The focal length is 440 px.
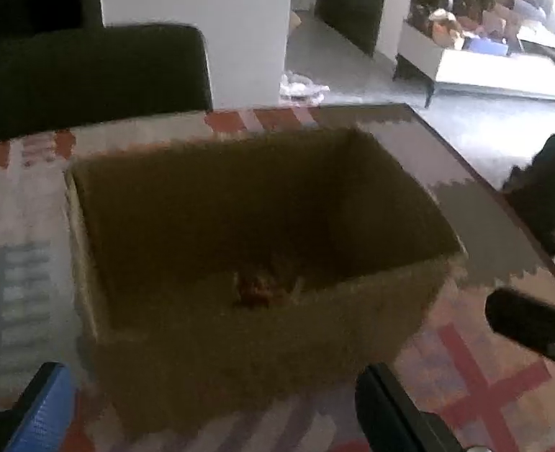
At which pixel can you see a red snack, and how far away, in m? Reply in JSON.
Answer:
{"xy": [262, 285], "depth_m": 0.385}

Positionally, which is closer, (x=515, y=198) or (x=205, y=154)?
(x=205, y=154)

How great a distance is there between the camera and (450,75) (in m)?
2.21

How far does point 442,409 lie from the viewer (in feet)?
1.13

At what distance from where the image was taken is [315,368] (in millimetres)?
298

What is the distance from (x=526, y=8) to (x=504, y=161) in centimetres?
128.7

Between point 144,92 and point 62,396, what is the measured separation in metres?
0.61

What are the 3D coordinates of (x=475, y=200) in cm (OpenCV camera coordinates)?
(27.1, -3.7, 56.2)

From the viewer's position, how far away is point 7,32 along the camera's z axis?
43.76 inches

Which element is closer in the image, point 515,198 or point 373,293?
point 373,293

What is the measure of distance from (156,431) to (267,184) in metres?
0.21

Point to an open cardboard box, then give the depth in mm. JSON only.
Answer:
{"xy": [256, 339], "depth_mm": 234}

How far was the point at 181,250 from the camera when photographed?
0.37 m

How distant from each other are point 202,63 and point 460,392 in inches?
22.23

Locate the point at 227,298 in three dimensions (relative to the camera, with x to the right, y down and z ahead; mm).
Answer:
(-44, 64, 387)

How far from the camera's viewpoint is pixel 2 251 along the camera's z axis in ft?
1.32

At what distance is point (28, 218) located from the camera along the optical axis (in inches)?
17.30

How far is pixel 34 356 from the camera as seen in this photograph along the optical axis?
325mm

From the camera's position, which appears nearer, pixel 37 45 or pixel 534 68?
pixel 37 45
